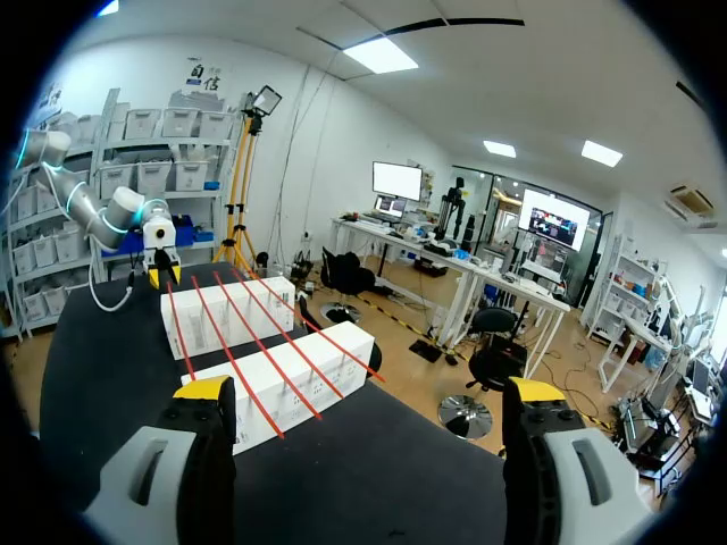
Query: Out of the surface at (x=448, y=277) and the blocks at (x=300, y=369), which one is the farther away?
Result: The surface at (x=448, y=277).
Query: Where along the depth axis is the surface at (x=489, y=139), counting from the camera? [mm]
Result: About 3427 mm.
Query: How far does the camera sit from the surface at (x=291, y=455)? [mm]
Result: About 240 mm.
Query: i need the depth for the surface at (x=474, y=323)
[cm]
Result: About 115.1 cm.
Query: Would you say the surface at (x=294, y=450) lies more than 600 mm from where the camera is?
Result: No.
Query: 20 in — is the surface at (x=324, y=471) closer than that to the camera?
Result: Yes.
